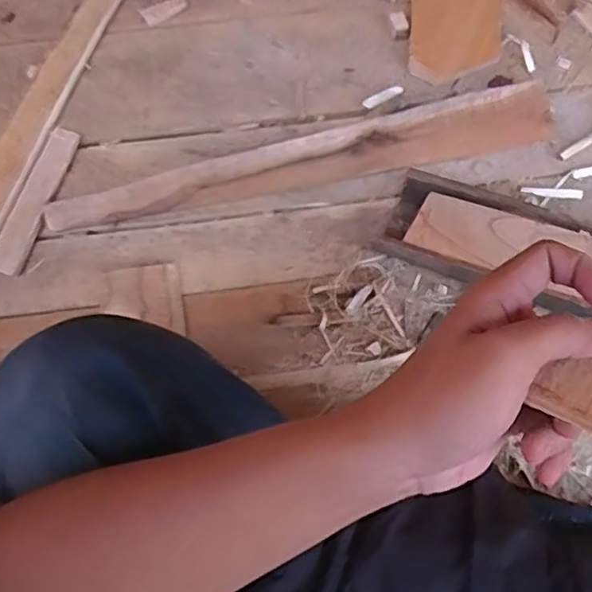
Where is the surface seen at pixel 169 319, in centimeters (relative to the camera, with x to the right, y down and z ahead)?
(-11.5, 2.0, 60.8)

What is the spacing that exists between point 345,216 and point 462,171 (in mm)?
126

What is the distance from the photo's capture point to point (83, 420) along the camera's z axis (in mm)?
367

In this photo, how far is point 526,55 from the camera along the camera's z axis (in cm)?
62.0

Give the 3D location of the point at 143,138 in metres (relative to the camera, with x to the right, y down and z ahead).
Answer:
(-0.154, -0.161, 0.657)

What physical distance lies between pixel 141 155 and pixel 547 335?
51.3 centimetres

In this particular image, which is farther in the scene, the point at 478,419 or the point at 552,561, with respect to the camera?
the point at 552,561

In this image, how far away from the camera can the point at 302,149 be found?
0.607m

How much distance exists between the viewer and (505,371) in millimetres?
239

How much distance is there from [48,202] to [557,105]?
1.695ft

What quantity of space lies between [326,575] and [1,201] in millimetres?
476

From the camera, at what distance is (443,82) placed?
2.044ft

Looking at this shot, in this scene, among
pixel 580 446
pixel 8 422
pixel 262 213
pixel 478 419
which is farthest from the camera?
pixel 262 213

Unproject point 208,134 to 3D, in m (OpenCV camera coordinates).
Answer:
(-0.088, -0.165, 0.649)

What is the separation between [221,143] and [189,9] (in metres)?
0.157

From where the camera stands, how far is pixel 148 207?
62.8cm

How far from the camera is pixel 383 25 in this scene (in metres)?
0.640

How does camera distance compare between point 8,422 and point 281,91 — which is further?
point 281,91

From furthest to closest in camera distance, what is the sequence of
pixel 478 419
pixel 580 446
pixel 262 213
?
pixel 262 213 > pixel 580 446 > pixel 478 419

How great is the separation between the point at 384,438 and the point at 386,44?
1.635ft

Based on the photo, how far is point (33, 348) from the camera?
39.2cm

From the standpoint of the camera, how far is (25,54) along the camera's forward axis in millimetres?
674

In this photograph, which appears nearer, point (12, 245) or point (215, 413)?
point (215, 413)
